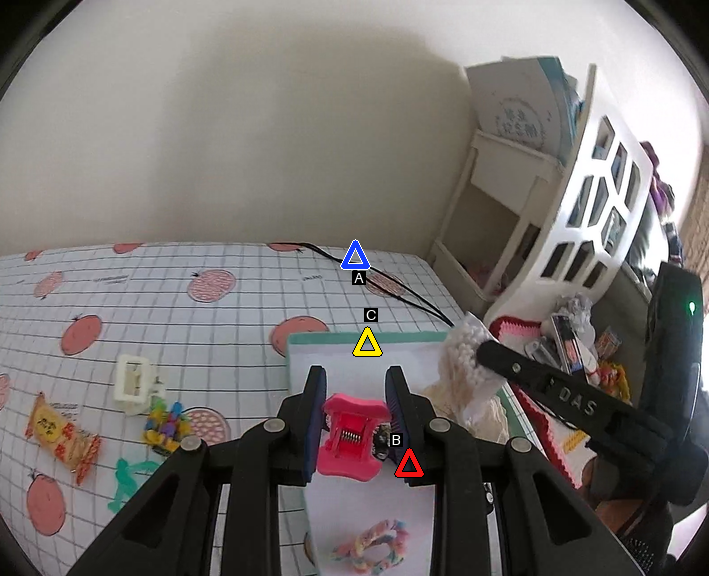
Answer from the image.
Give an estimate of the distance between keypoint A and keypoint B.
Around 42.8 cm.
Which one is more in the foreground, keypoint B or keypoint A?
Keypoint B.
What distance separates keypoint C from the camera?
Around 29.7 cm.
